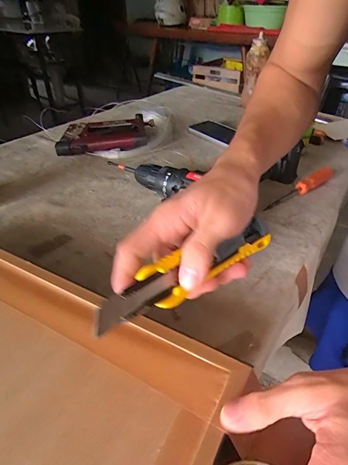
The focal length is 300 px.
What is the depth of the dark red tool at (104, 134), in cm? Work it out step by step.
Opposite edges: (57, 141), (154, 125)
Real size across the line of sight: about 19.5 cm
Size in the image = sqrt((154 - 57)^2 + (141 - 125)^2) = 98 px
Depth = focal length * real size / size in the image = 300 * 19.5 / 98 = 59.7 cm
